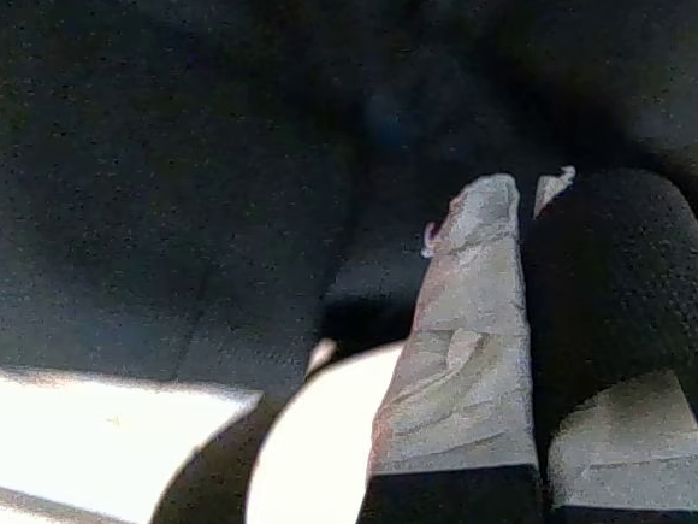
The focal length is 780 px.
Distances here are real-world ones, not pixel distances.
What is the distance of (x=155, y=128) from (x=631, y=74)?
0.104 m

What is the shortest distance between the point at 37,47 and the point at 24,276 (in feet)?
0.159

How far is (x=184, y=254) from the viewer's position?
179mm

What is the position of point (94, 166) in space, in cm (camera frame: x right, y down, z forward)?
(-5.2, -2.0, 16.9)

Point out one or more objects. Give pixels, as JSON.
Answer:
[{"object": "black loop strap", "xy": [656, 278]}]

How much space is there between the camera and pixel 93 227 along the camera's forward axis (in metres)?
0.173

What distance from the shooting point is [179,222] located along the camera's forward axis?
0.580 feet

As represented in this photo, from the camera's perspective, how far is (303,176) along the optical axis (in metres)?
0.178

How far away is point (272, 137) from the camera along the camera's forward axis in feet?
0.575

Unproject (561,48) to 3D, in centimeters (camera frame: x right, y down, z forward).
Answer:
(4.7, -4.7, 16.5)

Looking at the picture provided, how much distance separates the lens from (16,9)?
0.508 feet

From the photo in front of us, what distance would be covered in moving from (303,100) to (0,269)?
0.240 ft

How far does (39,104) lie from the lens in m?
0.162

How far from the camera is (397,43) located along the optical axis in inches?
6.48
